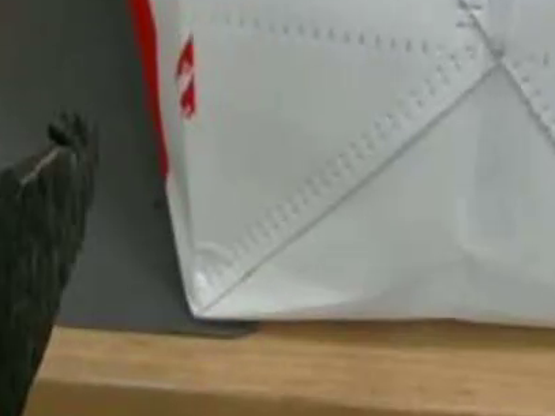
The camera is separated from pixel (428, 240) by 23.5cm.
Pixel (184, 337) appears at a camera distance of 27.0cm.
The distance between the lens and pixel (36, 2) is 45.5cm.
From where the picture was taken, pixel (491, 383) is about 25.2cm away.
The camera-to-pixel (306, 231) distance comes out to 24.5cm.
